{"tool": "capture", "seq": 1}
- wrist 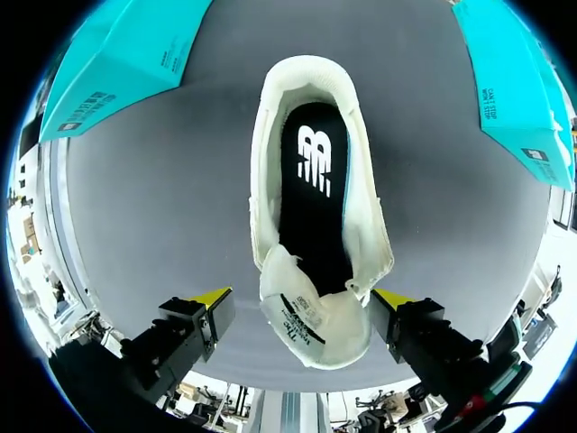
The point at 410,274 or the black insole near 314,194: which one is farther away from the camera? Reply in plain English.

Of the pair the point at 410,274 and the black insole near 314,194, the one farther out is the point at 410,274.

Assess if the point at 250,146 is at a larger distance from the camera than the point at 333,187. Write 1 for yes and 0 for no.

1

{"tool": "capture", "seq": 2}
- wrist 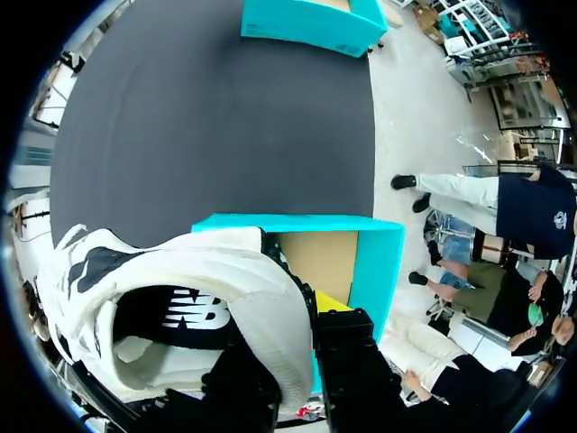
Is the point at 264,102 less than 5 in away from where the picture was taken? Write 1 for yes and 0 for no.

0

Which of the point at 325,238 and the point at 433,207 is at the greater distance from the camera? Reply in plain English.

Checking the point at 325,238 against the point at 433,207, the farther from the camera turns out to be the point at 433,207.

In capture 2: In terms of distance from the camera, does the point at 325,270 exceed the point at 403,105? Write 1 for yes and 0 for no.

0

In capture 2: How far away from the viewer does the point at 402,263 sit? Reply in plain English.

In camera coordinates, the point at 402,263 has a depth of 58.5 in.

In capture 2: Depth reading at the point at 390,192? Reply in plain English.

The point at 390,192 has a depth from the camera of 52.7 in.

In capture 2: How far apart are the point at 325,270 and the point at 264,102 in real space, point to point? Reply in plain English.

The distance from the point at 325,270 to the point at 264,102 is 14.3 in.

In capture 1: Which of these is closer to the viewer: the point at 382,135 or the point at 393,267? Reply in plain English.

Weighing the point at 382,135 against the point at 393,267 for camera distance, the nearer is the point at 382,135.

